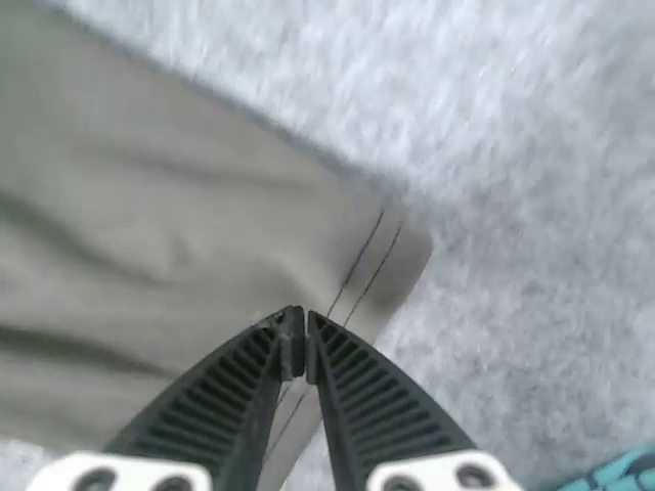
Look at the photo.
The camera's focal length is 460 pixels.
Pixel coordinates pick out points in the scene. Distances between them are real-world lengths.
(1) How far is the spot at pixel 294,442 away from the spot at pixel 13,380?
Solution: 4.2 inches
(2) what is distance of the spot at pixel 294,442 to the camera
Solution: 7.4 inches
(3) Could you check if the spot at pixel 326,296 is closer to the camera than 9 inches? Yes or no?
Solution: yes
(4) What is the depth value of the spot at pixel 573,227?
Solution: 6.7 inches
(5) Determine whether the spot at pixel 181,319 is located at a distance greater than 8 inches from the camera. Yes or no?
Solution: no
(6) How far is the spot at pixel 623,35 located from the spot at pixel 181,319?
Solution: 7.0 inches
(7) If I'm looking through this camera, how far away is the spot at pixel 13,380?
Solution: 6.6 inches
